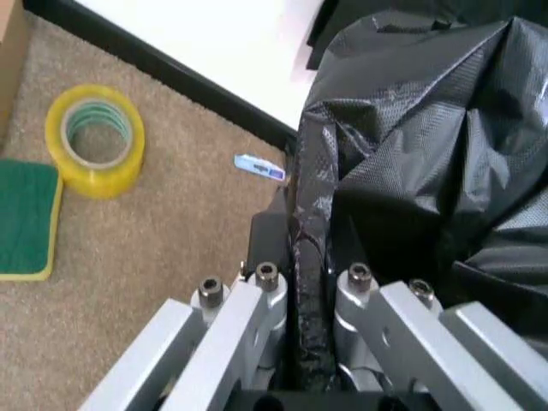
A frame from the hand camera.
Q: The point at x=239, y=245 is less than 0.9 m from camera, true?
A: yes
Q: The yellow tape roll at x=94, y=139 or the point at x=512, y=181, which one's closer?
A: the point at x=512, y=181
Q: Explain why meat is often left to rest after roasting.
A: Resting lets the juices settle back through the meat, so less runs out when it is carved.
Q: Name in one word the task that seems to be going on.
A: Bagging
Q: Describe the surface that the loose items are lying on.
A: They are lying on a brownish, speckled surface that looks like carpet.
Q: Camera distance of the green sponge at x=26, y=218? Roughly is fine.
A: 0.34 m
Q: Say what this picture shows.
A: A gripper with metal fingers holds a black plastic bag, with a yellow roll of tape, a green and yellow pad and a small blue and white item on the brownish surface nearby.
